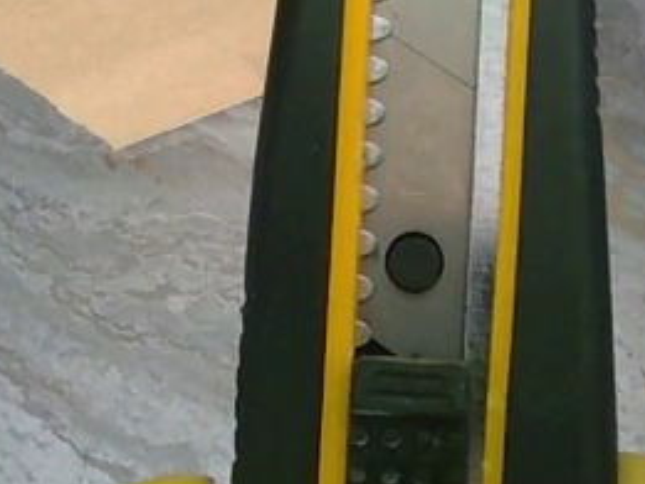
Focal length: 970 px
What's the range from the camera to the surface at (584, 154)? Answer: 8.1 cm
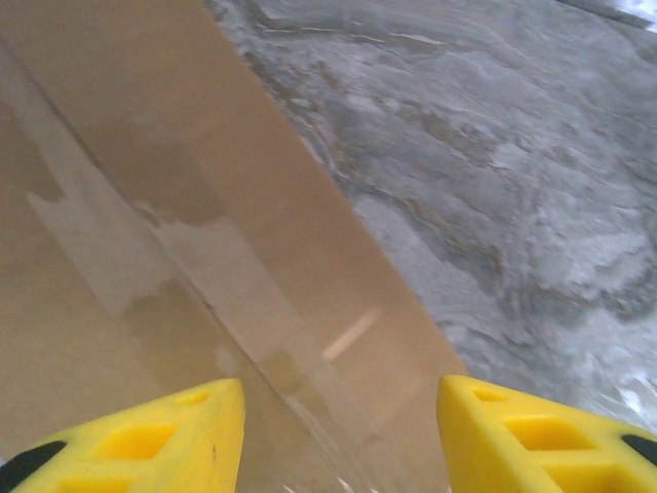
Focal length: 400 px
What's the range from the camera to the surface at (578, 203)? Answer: 46.2 cm
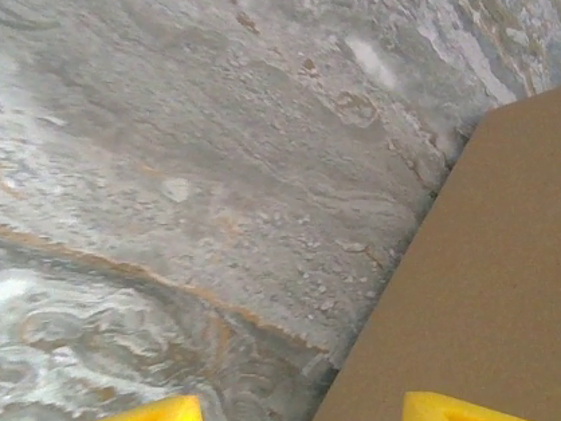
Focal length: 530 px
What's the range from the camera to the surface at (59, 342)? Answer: 19.7 cm
